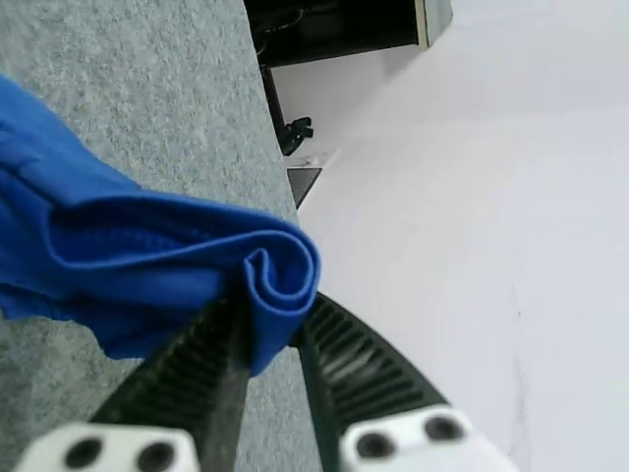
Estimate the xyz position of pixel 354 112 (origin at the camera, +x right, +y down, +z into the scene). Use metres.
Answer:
(0.174, -0.462, 1.737)

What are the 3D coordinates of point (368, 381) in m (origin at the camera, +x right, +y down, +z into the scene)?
(0.012, 0.032, 0.095)

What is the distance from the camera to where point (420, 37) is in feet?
5.23

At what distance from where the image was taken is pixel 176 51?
0.32 meters

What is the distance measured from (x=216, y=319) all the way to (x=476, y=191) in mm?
1073

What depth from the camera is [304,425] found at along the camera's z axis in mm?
490

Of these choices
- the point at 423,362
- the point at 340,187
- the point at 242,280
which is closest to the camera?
the point at 242,280

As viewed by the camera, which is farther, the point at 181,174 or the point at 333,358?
the point at 181,174

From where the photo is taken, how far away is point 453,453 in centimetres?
7.4

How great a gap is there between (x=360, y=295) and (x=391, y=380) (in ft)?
2.62

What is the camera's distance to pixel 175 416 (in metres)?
0.09

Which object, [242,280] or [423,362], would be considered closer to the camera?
[242,280]

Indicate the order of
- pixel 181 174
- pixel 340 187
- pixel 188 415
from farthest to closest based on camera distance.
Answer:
pixel 340 187
pixel 181 174
pixel 188 415

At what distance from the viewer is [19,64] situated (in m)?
0.22

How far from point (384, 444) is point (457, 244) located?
905 mm

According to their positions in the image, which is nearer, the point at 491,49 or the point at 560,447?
the point at 560,447

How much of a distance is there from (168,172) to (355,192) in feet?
3.29

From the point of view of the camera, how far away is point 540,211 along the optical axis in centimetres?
94.6

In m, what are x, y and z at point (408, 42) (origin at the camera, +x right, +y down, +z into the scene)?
(0.359, -0.686, 1.630)

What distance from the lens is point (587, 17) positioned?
1383 mm

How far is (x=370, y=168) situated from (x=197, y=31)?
108.5cm

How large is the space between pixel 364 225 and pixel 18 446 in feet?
3.09

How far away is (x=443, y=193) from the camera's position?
3.703 feet
